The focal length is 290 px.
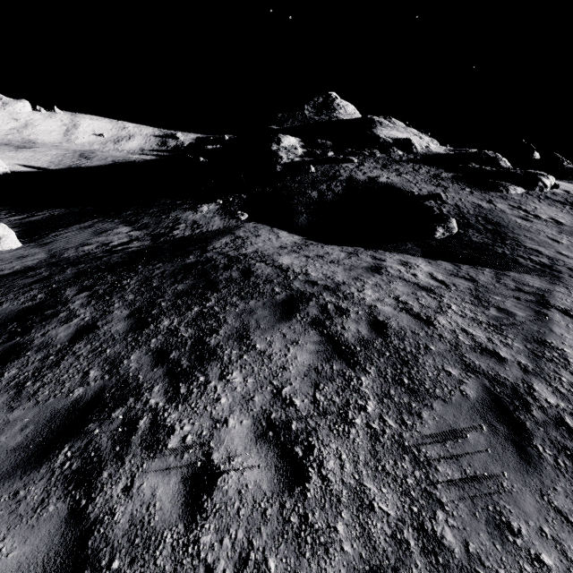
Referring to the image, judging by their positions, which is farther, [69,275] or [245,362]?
[69,275]

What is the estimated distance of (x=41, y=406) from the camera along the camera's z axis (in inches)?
155

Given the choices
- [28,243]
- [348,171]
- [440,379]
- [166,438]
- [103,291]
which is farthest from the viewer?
[348,171]

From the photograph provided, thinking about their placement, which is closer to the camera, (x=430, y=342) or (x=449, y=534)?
(x=449, y=534)

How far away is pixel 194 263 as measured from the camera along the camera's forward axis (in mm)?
9211

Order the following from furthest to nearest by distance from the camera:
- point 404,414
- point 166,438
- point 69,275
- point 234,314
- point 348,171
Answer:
point 348,171, point 69,275, point 234,314, point 404,414, point 166,438

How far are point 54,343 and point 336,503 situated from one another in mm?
5452

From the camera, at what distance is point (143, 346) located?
16.8 feet

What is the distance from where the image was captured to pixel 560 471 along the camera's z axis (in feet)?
11.3

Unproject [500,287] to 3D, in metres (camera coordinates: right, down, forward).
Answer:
(6.15, 0.04, 8.25)

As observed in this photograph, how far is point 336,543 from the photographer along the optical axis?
2762 mm

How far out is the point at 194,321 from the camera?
591 cm

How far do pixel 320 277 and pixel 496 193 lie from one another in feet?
62.4

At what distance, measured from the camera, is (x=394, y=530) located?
288cm

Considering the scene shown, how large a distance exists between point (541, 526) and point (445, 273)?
25.1 ft

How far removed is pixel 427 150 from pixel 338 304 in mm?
33398

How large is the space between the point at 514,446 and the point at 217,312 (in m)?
5.36

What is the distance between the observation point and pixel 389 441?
3.71m

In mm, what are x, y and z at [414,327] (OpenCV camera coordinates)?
(2619, 830, 5840)

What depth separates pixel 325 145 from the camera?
103 ft

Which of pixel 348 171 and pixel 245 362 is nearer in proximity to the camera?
pixel 245 362

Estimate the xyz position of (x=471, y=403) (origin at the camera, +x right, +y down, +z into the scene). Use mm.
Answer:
(2738, 1730, 4242)

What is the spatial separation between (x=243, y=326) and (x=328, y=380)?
6.70 feet
